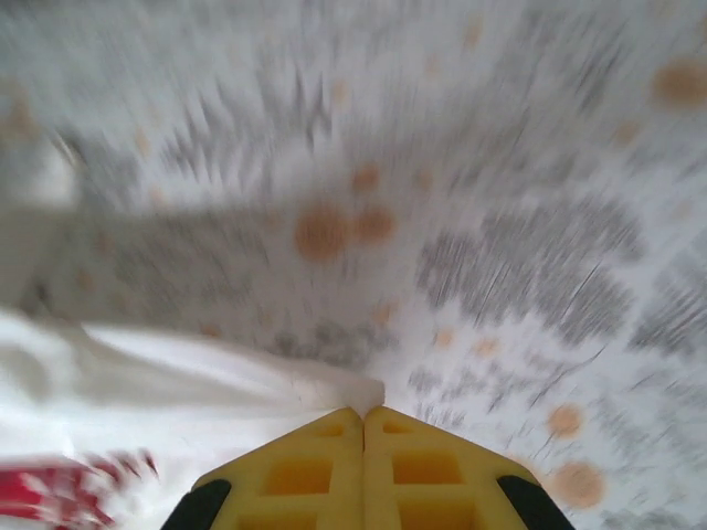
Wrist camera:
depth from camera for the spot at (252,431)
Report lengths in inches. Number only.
7.7
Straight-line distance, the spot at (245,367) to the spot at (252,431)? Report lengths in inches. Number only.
1.2
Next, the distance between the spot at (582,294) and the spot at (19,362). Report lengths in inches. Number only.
13.2
